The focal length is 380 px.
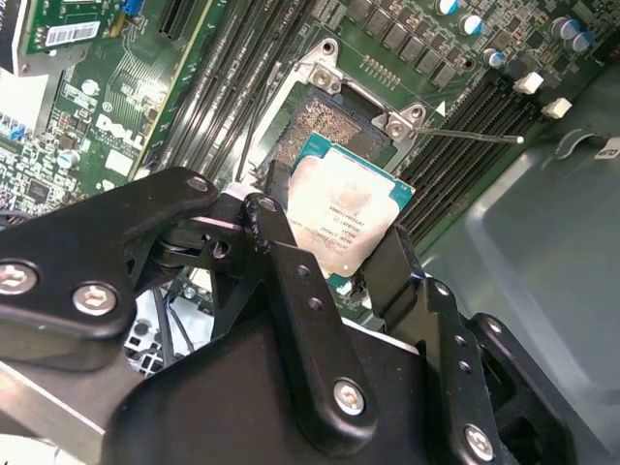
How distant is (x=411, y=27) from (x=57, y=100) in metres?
0.188

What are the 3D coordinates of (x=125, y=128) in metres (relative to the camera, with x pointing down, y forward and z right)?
(-0.057, 0.212, -0.102)

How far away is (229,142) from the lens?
0.213 meters

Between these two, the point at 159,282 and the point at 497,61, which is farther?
the point at 497,61

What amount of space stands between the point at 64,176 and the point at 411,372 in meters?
0.231

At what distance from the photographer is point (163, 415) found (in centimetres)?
5.2

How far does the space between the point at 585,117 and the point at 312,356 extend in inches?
7.87

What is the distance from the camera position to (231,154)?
21.7 cm

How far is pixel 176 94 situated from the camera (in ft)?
0.588

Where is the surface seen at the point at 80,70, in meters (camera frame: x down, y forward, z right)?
(-0.083, 0.196, -0.118)

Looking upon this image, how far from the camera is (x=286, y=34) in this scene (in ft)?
0.604

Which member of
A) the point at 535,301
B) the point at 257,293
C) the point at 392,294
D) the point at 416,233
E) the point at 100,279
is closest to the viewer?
the point at 100,279

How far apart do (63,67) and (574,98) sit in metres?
0.246

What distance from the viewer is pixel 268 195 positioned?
12.1 cm

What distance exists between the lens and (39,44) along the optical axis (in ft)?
0.426

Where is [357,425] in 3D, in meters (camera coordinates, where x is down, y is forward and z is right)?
(0.030, 0.058, 0.007)

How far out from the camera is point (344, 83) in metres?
0.192

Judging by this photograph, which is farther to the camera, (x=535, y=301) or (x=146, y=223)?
(x=535, y=301)

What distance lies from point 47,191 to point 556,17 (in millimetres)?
293

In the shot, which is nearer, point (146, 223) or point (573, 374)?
point (146, 223)

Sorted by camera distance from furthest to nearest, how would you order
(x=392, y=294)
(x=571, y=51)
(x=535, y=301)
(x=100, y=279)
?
(x=571, y=51) → (x=535, y=301) → (x=392, y=294) → (x=100, y=279)

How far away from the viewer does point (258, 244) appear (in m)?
0.094
